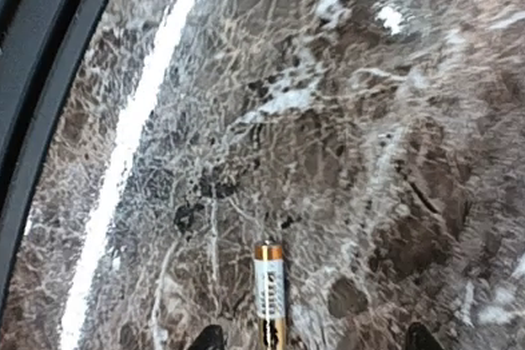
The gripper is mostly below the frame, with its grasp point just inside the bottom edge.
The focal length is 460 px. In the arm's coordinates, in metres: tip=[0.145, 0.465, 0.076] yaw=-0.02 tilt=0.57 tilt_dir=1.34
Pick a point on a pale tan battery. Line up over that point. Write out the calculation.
Pale tan battery: pixel (266, 251)
Where the gripper would land: (288, 274)
Error right in the image ≈ -0.008 m
Error up in the image ≈ 0.011 m
Image right, in the arm's axes = (cos(yaw), sin(yaw)) = (cos(-0.02), sin(-0.02)) = (1.000, -0.020)
Image up, in the arm's axes = (-sin(yaw), cos(yaw)) = (0.020, 1.000)
Move = error right × image right + error up × image up = -0.008 × (1.000, -0.020) + 0.011 × (0.020, 1.000) = (-0.008, 0.011) m
Goal = tip + move = (0.145, 0.465) + (-0.008, 0.011) = (0.137, 0.476) m
Distance to move = √((-0.008)² + 0.011²) = 0.014 m
Lined up before the move (within 0.02 m)? 0.014 < 0.02, so yes
